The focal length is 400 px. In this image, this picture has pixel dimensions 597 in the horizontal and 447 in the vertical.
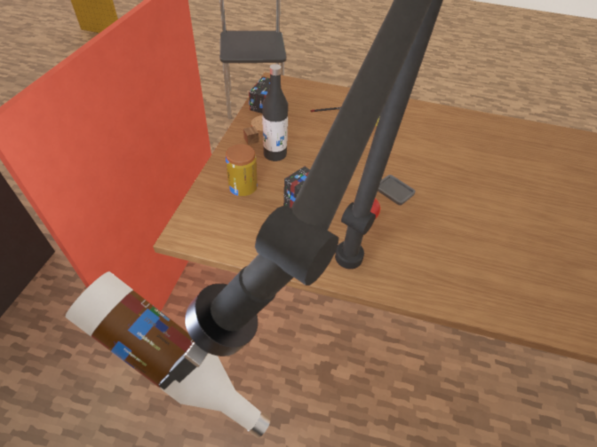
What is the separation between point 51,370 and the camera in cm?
171.7

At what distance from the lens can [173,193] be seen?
5.804ft

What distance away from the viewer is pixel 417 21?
456 millimetres

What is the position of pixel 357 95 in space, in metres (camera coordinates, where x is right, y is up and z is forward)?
(0.061, 0.134, 0.418)

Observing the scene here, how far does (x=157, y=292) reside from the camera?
183.7 cm

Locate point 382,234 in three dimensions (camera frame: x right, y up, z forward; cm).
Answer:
(23.3, -3.1, 111.1)

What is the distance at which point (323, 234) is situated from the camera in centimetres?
36.3

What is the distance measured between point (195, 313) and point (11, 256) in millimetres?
1843

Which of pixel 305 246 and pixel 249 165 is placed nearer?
pixel 305 246

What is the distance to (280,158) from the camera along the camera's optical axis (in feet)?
4.217

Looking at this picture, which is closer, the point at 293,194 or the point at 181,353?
the point at 181,353

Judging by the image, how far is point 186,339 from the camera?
0.535 m

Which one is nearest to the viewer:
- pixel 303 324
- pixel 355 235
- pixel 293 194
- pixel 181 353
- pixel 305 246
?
pixel 305 246

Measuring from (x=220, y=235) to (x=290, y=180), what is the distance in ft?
0.782

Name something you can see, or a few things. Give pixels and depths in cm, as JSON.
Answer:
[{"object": "block", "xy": [250, 135], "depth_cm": 131.3}, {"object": "tray", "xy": [395, 190], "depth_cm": 122.4}, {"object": "jar", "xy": [242, 169], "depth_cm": 109.6}, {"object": "bottle", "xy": [158, 349], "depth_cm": 50.9}]

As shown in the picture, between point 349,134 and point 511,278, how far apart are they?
84.0 cm

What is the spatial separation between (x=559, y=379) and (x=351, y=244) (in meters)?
1.475

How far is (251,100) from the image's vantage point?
4.692ft
